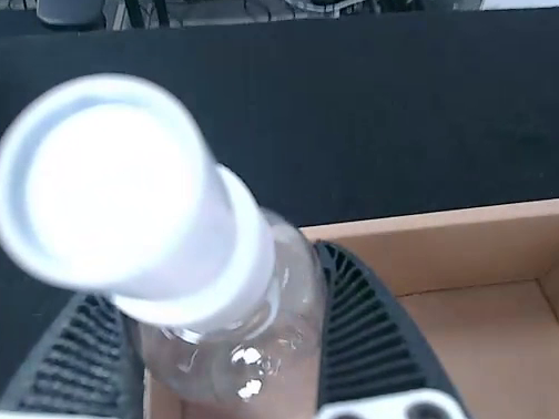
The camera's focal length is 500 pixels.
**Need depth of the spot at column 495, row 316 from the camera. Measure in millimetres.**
Around 199 millimetres.

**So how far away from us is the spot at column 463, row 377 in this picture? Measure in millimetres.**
Around 187 millimetres.

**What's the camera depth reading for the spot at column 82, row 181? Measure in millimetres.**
Around 60 millimetres.

